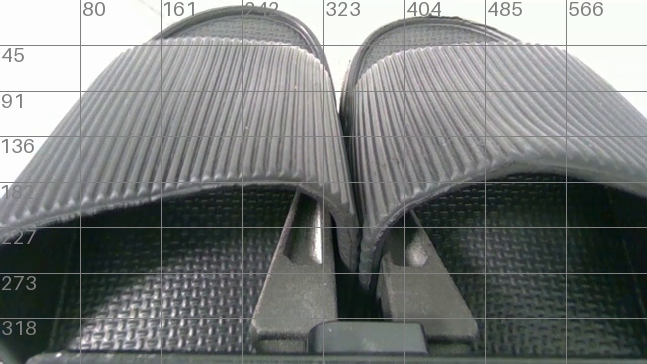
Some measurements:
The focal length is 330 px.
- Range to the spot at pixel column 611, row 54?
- The camera is 0.343 m from the spot at pixel column 611, row 54.
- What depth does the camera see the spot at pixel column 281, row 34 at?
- That's 0.130 m.
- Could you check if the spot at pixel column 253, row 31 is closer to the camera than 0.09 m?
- no
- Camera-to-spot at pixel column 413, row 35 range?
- Maybe 0.131 m.
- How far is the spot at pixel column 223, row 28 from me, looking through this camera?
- It's roughly 0.131 m from the lens.
